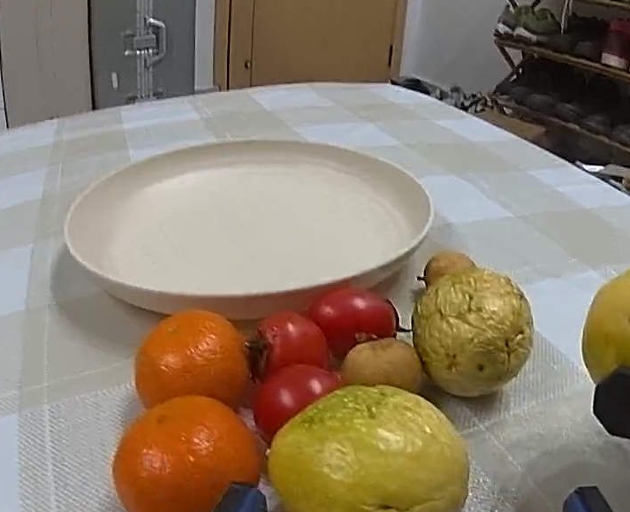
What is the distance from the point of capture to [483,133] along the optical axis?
608 mm

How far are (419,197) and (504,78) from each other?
1.927 metres

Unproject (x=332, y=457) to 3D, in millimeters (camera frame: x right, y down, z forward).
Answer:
(4, 55, 141)

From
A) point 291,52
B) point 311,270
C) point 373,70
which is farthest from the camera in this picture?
point 373,70

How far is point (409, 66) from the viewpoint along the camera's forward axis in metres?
2.543

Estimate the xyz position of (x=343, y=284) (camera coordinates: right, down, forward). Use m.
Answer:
(0.013, 0.013, 0.254)

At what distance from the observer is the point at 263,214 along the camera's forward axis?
371 millimetres

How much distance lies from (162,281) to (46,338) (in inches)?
2.86

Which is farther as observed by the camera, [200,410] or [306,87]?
[306,87]

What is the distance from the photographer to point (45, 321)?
275mm

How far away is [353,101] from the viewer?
690mm

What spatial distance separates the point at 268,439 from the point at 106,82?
158.2 cm

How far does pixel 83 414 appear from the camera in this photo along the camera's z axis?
0.217 meters

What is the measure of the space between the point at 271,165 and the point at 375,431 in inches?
12.47

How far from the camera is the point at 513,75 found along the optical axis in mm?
2000

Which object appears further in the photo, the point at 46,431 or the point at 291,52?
the point at 291,52

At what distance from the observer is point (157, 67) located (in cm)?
153.3

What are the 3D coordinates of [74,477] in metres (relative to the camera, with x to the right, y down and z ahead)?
(-0.098, 0.081, 0.186)

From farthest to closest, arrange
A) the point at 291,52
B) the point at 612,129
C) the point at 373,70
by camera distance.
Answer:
the point at 373,70 > the point at 291,52 > the point at 612,129

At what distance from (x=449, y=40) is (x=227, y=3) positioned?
40.52 inches

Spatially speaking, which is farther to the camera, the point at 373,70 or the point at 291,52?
the point at 373,70

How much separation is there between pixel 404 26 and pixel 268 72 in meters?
0.727

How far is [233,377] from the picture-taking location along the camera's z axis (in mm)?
201
